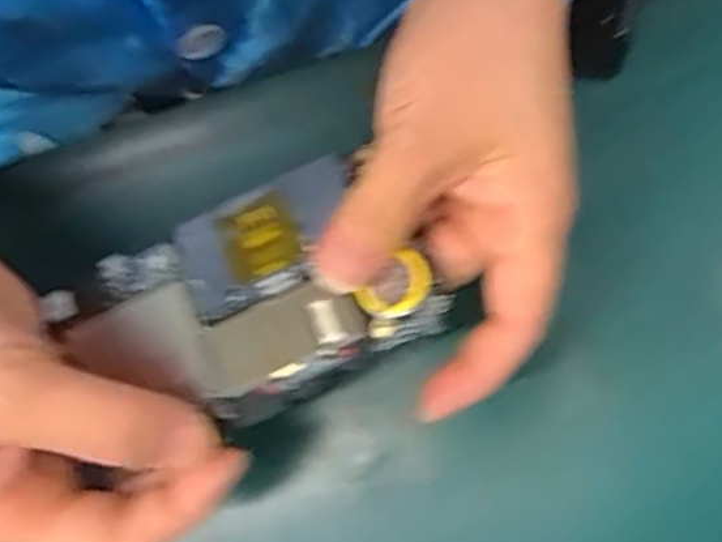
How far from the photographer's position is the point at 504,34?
235 millimetres

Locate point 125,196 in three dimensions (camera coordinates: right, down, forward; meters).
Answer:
(-0.089, -0.031, 0.353)

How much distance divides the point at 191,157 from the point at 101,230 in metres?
0.04

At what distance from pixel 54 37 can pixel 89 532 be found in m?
0.16

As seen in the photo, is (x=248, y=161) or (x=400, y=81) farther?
(x=248, y=161)

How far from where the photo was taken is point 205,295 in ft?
0.91

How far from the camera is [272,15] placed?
0.34m

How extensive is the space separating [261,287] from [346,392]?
92 mm

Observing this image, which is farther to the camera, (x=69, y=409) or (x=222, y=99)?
(x=222, y=99)

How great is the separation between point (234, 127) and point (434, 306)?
0.14 meters

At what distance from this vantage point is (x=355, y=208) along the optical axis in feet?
0.81

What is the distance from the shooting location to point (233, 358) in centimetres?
27.2

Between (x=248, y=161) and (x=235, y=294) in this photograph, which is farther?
(x=248, y=161)

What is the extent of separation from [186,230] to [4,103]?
30.4 centimetres

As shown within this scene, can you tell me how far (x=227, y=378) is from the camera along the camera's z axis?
0.888 ft

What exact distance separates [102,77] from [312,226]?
0.14 meters

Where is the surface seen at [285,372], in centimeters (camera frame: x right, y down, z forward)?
(-2.1, 3.0, 26.5)

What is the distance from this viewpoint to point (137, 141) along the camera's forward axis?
0.35 metres

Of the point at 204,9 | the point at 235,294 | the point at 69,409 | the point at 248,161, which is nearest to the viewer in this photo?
the point at 69,409

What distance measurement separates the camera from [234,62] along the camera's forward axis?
0.38m

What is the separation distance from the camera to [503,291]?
245 mm

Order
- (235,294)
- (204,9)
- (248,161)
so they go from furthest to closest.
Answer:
1. (248,161)
2. (204,9)
3. (235,294)

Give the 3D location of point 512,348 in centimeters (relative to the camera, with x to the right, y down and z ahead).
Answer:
(4.5, 2.2, 24.4)
